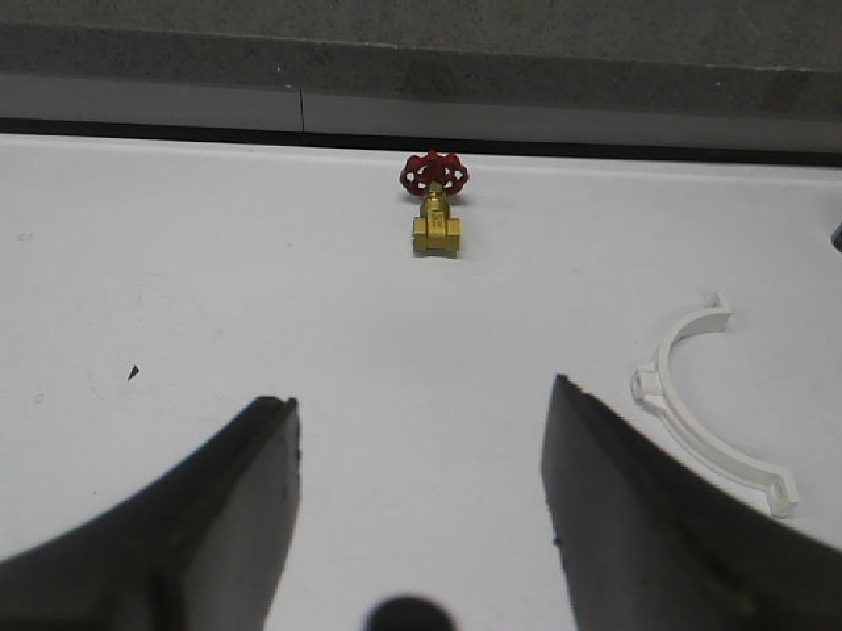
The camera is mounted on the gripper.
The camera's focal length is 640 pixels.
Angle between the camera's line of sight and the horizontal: 52 degrees
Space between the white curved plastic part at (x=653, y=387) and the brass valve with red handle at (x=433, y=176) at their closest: 0.15 m
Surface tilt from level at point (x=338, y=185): 0 degrees
